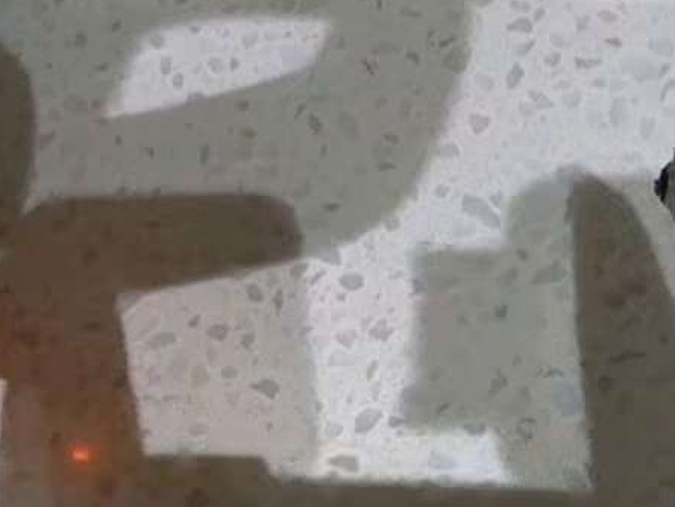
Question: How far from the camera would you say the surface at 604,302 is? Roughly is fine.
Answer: 0.15 m from the camera.

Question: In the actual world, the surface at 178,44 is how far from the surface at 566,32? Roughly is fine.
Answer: About 0.06 m.

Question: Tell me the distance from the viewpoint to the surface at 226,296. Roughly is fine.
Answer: Around 0.15 m.

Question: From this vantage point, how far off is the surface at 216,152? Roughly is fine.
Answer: Its depth is about 0.16 m.

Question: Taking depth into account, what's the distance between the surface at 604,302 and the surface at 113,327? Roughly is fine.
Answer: approx 0.07 m

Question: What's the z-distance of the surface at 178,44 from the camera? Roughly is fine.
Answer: The surface at 178,44 sits about 0.17 m away.

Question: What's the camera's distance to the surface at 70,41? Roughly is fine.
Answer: It's 0.17 m away.

